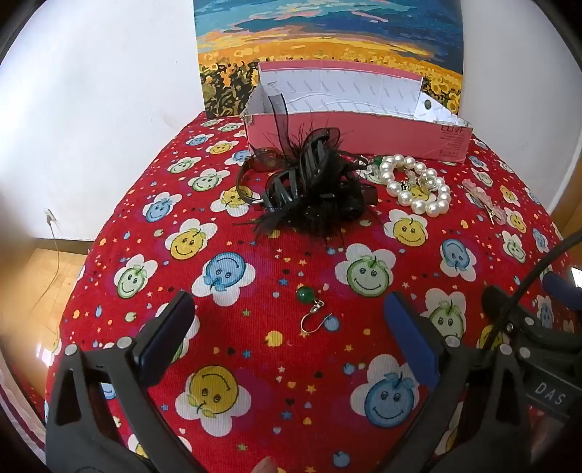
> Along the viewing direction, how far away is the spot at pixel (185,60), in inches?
roughly 12.3 inches
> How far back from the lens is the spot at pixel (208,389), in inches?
roughly 3.4 inches
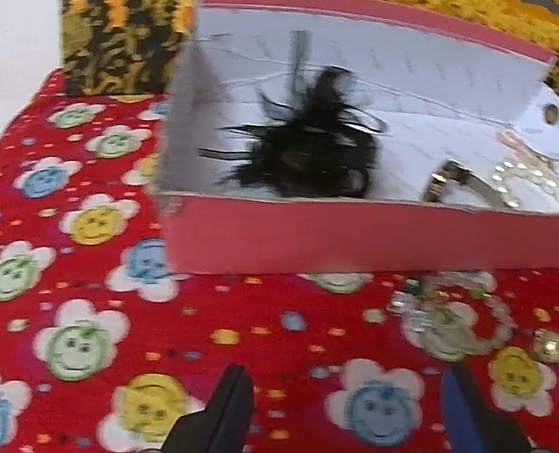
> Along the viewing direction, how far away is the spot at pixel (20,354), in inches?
roughly 6.1 inches
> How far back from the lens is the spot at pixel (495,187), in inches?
roughly 10.3 inches
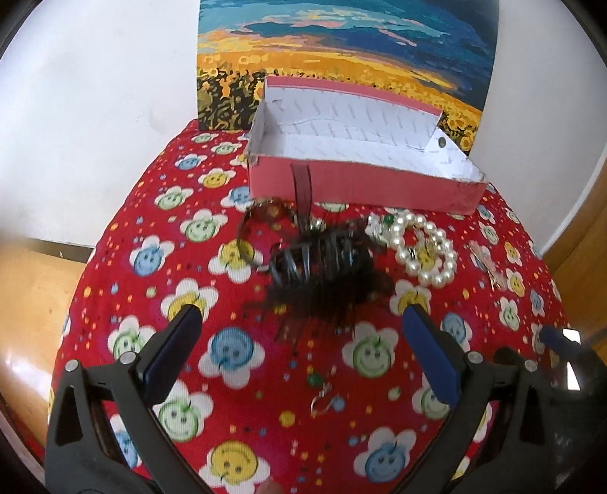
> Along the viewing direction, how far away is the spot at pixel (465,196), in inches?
roughly 8.7 inches
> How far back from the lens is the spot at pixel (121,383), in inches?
roughly 1.9 inches
